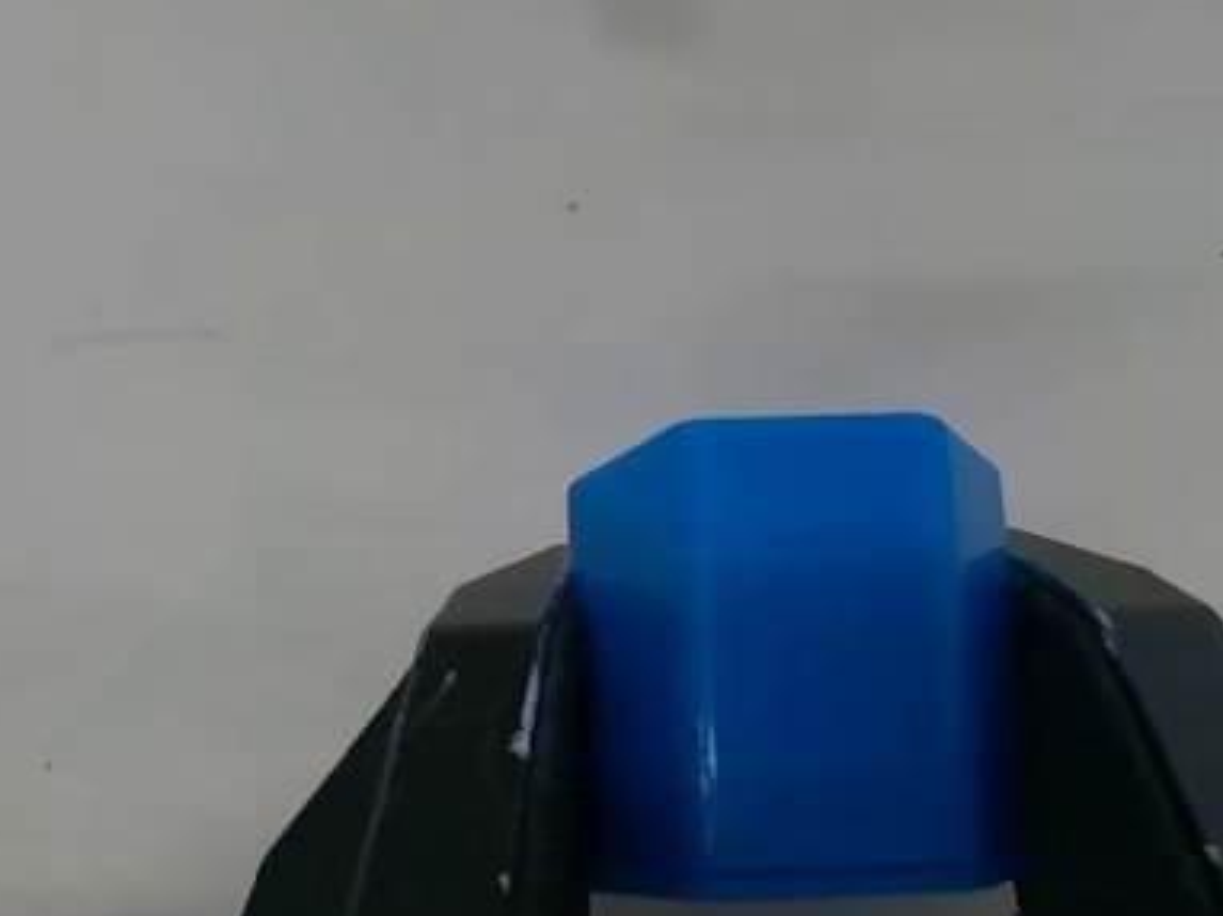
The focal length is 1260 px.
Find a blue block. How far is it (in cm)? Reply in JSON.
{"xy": [789, 578], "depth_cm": 7.8}
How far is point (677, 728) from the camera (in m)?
0.078
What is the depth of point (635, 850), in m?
0.080
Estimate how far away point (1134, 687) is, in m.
0.069
